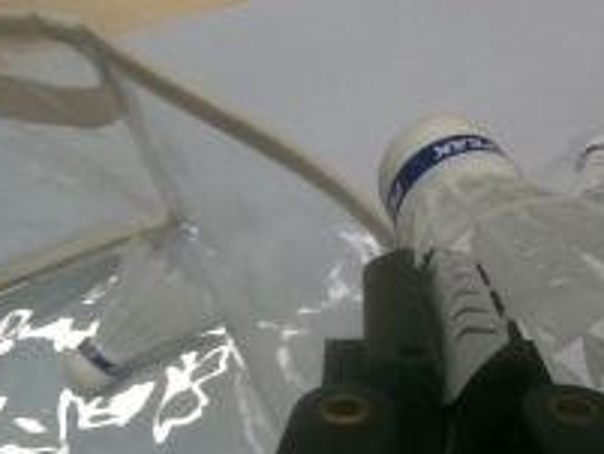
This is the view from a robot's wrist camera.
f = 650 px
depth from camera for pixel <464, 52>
~48.4 centimetres.
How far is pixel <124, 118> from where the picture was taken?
~25.7 centimetres.
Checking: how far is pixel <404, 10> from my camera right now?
~48.8 centimetres.
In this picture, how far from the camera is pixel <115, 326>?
~33.3 centimetres.
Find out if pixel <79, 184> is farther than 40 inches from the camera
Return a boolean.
False
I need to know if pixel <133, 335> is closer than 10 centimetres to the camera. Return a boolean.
False
